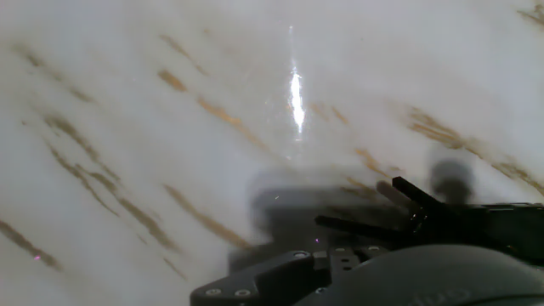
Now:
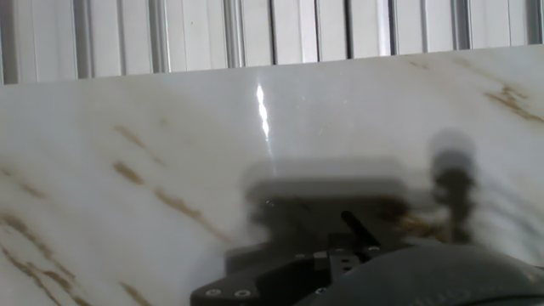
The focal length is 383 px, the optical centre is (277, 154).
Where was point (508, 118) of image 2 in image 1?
out of view
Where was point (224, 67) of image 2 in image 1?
out of view
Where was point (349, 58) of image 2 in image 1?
out of view
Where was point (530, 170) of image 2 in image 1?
out of view
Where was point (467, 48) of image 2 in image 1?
out of view
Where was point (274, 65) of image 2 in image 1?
out of view
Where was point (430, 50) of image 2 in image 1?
out of view
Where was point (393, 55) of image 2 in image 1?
out of view
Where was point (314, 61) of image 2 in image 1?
out of view
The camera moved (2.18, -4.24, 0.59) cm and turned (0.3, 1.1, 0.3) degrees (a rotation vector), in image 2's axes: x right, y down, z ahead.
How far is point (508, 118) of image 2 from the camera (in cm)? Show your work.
Same point in image 1: out of view, so can't triangulate
Depth ≈ 23.6 cm
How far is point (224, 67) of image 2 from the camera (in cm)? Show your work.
Same point in image 1: out of view, so can't triangulate
Depth ≈ 23.3 cm
